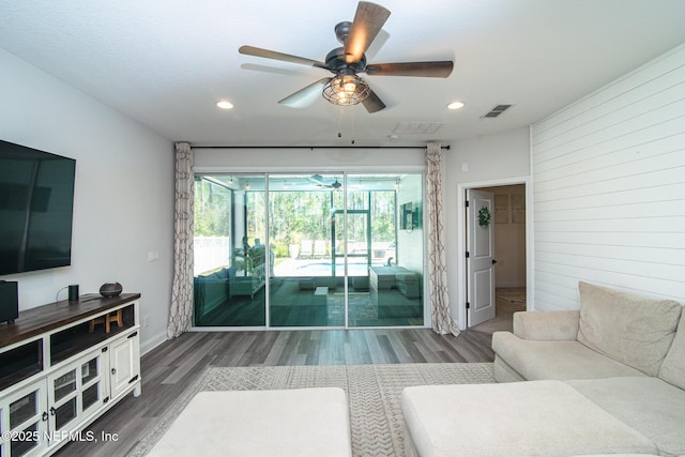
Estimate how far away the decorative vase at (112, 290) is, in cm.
251.2
